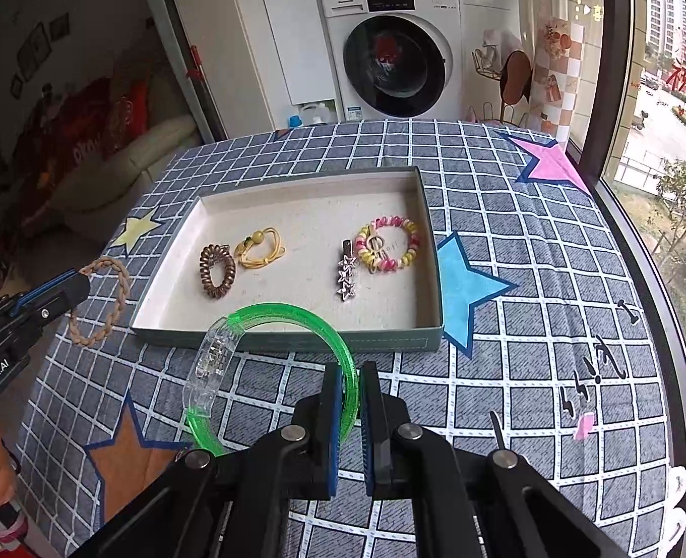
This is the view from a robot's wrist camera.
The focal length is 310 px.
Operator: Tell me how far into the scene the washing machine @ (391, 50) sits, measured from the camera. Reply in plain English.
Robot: Looks like 1.025 meters.
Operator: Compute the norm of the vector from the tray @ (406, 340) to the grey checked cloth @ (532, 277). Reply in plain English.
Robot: About 0.145 meters apart.
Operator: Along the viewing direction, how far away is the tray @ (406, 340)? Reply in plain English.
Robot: The camera is 0.216 meters from the tray @ (406, 340).
